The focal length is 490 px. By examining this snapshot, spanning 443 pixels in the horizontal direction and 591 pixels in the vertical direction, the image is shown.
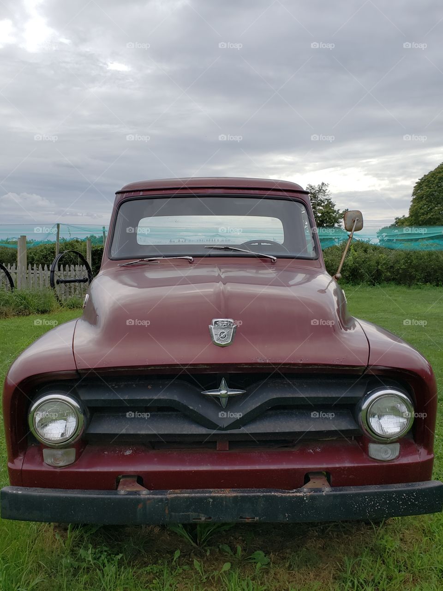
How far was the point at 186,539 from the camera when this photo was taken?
2508 mm

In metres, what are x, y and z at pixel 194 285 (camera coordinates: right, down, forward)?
(-0.14, -0.05, 2.45)

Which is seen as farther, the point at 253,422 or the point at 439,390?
the point at 439,390

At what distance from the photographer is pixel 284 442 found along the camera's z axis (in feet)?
7.00

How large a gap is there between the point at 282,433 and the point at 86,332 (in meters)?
1.03

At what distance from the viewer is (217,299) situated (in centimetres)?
224

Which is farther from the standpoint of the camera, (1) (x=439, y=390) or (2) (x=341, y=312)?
(1) (x=439, y=390)

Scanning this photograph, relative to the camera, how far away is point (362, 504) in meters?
1.94

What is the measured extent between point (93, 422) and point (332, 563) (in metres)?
1.36

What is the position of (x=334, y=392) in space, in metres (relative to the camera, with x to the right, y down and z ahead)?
(0.48, 0.41, 2.06)

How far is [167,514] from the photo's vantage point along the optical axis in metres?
1.91

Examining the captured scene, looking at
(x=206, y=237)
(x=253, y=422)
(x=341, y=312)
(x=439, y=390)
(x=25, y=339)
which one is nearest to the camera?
(x=253, y=422)

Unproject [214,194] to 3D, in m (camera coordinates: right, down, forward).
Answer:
(-0.05, -0.73, 3.51)

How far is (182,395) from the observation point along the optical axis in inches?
80.0

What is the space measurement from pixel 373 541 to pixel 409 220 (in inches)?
1684

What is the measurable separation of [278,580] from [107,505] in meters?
0.92

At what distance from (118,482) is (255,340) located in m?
0.81

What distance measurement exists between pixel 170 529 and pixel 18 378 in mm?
1230

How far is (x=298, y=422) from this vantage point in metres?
2.06

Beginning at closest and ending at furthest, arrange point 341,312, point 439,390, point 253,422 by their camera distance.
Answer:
point 253,422, point 341,312, point 439,390

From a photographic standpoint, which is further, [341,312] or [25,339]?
[25,339]

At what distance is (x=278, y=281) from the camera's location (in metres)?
2.65

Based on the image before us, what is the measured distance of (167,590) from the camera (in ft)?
6.97
